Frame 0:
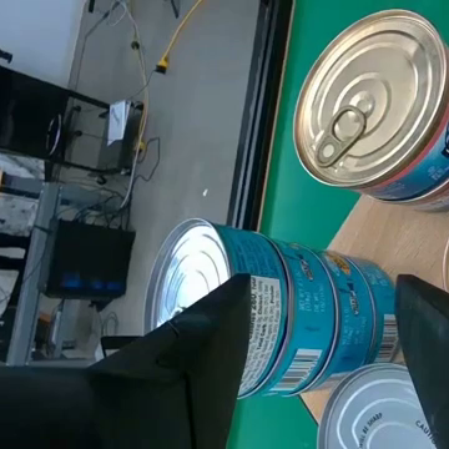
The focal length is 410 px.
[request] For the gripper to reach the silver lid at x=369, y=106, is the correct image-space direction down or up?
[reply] Up
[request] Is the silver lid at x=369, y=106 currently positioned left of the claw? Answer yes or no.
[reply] No
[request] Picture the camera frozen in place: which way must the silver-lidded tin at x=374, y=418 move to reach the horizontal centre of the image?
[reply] Left
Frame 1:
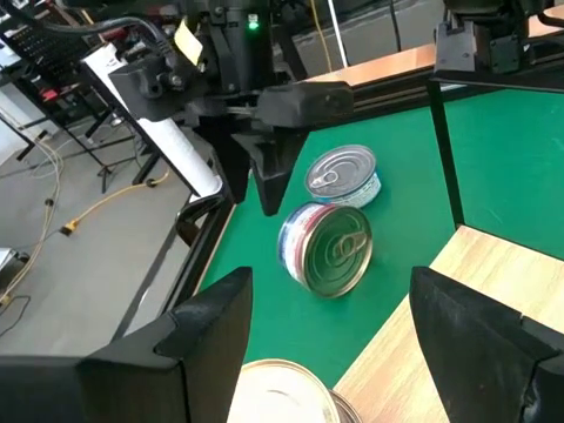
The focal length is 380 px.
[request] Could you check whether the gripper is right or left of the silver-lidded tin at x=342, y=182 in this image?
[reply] Left
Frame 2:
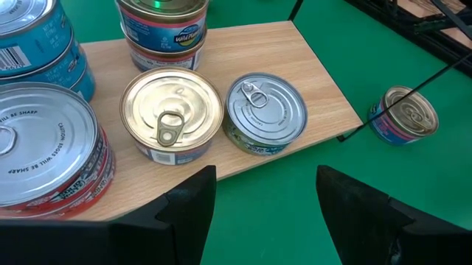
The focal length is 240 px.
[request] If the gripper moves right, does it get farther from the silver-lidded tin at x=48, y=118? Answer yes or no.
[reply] Yes
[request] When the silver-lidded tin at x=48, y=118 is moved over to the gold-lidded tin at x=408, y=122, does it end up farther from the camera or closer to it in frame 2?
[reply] Farther
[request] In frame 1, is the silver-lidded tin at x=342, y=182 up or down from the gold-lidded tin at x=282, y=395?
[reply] Up
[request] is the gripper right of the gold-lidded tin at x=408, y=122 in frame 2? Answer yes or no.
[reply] No
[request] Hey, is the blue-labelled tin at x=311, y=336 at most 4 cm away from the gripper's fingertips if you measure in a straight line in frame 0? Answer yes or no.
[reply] No
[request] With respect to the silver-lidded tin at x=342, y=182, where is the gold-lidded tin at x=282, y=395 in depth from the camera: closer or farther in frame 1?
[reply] Closer
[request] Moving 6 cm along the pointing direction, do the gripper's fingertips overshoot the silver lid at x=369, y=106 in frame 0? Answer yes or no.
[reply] No
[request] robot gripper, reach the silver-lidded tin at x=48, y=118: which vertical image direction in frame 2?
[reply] Up
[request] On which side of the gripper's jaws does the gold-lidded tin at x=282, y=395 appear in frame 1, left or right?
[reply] Left
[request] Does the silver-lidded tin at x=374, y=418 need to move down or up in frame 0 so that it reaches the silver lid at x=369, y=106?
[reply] Up
